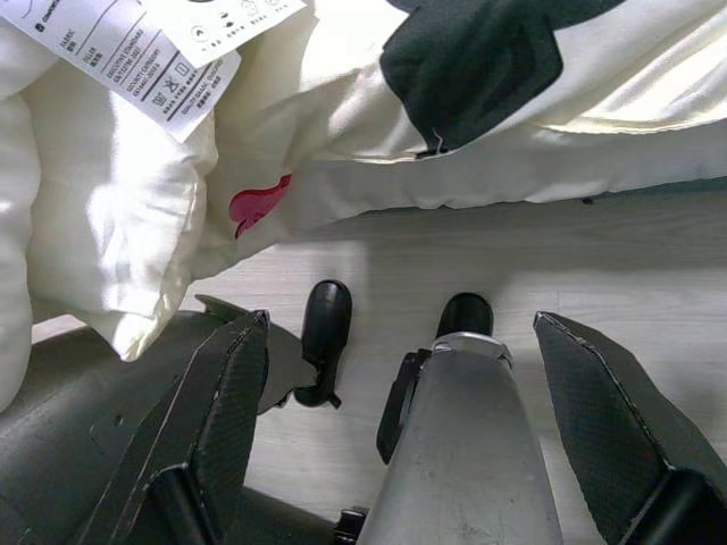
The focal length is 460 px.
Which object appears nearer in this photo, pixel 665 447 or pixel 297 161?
pixel 665 447

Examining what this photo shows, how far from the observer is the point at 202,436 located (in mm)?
72

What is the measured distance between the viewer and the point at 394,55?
18.8 centimetres

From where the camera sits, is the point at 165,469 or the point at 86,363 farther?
the point at 86,363

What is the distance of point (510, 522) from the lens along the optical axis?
14.7 centimetres

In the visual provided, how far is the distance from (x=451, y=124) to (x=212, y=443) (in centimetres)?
17.1

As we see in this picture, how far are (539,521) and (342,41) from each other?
0.20m

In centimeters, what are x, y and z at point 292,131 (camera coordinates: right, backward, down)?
(-3.3, -21.8, -6.4)

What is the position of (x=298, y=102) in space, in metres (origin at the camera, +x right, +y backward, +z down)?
(-0.029, -0.202, -0.072)

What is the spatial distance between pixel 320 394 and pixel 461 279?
10.08 inches

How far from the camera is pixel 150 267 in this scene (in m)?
0.20

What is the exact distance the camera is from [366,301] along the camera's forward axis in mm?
662

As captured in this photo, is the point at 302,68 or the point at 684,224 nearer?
the point at 302,68

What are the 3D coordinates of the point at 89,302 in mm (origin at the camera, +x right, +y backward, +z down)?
(-125, -209, 17)

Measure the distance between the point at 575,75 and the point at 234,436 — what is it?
18.3 centimetres

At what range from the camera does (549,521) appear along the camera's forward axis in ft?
0.50

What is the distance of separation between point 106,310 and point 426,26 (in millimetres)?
186

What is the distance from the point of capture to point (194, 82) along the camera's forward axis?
0.16 meters

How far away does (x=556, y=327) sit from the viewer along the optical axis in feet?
0.34

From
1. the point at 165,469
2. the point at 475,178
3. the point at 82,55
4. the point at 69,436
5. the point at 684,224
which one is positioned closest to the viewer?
the point at 165,469

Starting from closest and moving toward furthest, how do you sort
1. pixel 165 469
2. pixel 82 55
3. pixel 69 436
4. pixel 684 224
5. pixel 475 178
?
pixel 165 469 → pixel 82 55 → pixel 69 436 → pixel 475 178 → pixel 684 224

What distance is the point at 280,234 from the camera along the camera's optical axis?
0.36 metres
